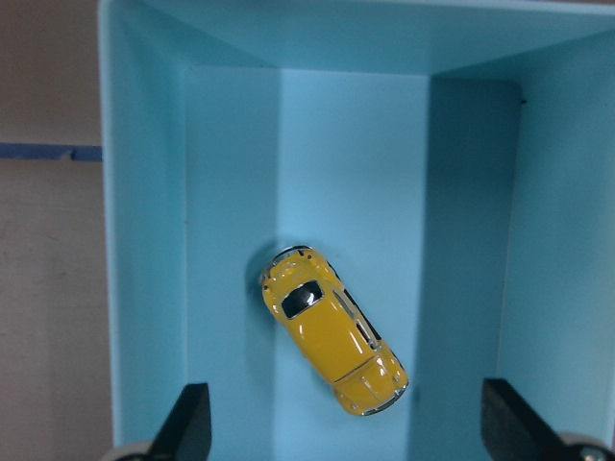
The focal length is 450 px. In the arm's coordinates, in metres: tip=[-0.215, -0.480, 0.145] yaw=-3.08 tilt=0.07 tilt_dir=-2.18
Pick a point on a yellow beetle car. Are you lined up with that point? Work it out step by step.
Yellow beetle car: pixel (306, 297)
Going straight down, the gripper lands at: (322, 317)
Offset right in the picture ~ -0.009 m
Offset up in the picture ~ 0.012 m
Picture right, in the arm's axes = (cos(yaw), sin(yaw)) = (cos(-3.08), sin(-3.08)) = (-0.998, -0.062)
Picture up, in the arm's axes = (-sin(yaw), cos(yaw)) = (0.062, -0.998)
Move = offset right * picture right + offset up * picture up = -0.009 * (-0.998, -0.062) + 0.012 * (0.062, -0.998) = (0.010, -0.011) m
Target = tip + move = (-0.215, -0.480) + (0.010, -0.011) = (-0.205, -0.491) m
Length of the move = sqrt(0.010**2 + (-0.011)**2) = 0.015 m
Lined up (within 0.02 m)? 0.015 < 0.02, so yes
